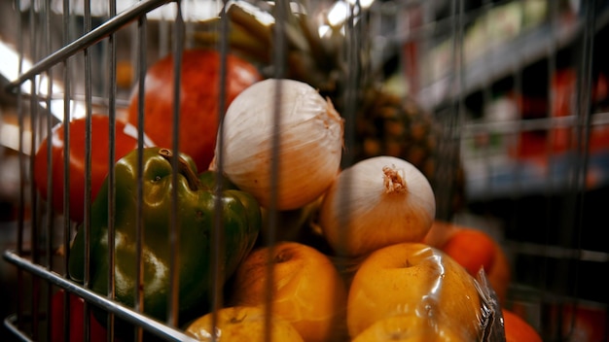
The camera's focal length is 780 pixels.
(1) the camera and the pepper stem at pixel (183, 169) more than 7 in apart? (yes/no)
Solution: Yes.
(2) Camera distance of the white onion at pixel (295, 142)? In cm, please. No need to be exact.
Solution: 43 cm from the camera.
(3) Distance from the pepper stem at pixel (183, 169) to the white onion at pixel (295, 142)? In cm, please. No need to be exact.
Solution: Close to 6 cm.
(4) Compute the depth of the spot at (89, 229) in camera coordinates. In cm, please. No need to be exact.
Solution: 44 cm from the camera.
